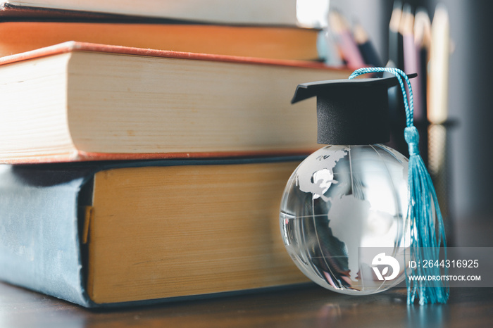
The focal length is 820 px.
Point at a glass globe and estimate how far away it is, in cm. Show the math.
Position in the image: (348, 217)
Edge pixels: (347, 146), (350, 293)
Size in pixels = √((350 - 347)² + (293 - 146)²) = 147 px
Actual size ≈ 5.9 cm
Distance from the camera = focal length × actual size / size in pixels = 820 × 5.9 / 147 = 32.9 cm
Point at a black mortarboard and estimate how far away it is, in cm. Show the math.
Position in the image: (350, 110)
Edge pixels: (291, 101), (388, 114)
Size in pixels = √((388 - 291)² + (114 - 101)²) = 98 px
Actual size ≈ 4.0 cm
Distance from the camera = focal length × actual size / size in pixels = 820 × 4.0 / 98 = 33.5 cm
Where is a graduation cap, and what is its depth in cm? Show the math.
Position in the image: (367, 128)
Edge pixels: (344, 79), (448, 297)
Size in pixels = √((448 - 344)² + (297 - 79)²) = 242 px
Actual size ≈ 9.7 cm
Distance from the camera = focal length × actual size / size in pixels = 820 × 9.7 / 242 = 32.9 cm
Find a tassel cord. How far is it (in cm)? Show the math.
Position in the image: (419, 207)
Edge pixels: (396, 70), (434, 302)
Size in pixels = √((434 - 396)² + (302 - 70)²) = 235 px
Actual size ≈ 9.3 cm
Distance from the camera = focal length × actual size / size in pixels = 820 × 9.3 / 235 = 32.5 cm
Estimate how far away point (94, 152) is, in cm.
31.5
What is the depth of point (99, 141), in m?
0.32
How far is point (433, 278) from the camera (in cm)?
32.6
